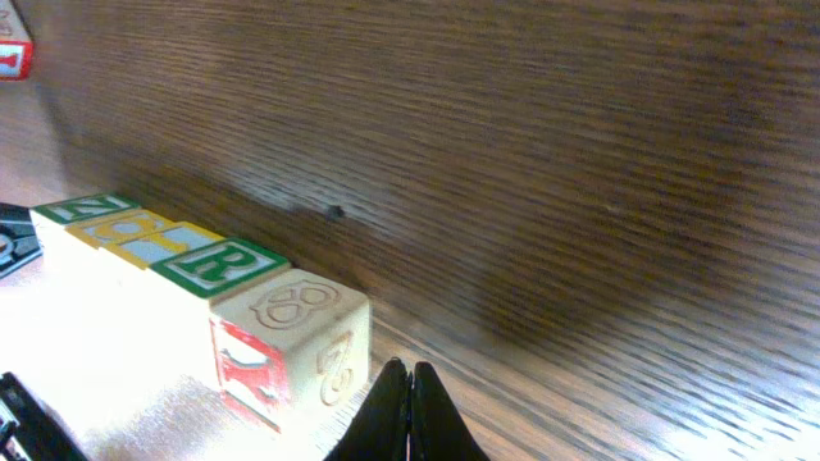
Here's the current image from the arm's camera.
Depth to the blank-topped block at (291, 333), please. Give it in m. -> Around 0.097 meters.
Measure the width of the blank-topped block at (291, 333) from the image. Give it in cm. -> 4.2 centimeters or so.
